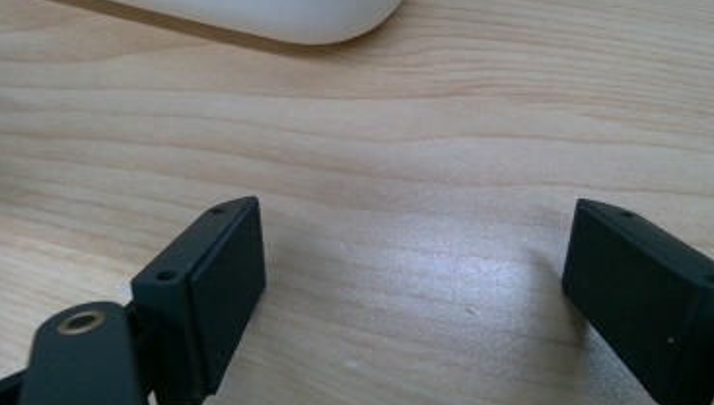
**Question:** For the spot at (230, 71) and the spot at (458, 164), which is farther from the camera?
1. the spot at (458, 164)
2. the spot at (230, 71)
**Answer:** 2.

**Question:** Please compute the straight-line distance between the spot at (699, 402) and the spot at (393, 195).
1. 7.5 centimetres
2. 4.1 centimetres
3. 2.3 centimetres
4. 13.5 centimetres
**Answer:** 1.

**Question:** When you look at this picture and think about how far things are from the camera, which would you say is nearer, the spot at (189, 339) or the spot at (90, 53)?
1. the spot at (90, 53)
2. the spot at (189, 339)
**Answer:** 2.

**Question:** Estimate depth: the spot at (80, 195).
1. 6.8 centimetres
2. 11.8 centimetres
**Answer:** 2.

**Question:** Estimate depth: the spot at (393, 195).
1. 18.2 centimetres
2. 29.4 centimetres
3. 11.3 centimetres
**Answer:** 3.

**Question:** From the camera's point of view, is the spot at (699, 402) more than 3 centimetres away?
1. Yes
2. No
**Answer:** 1.

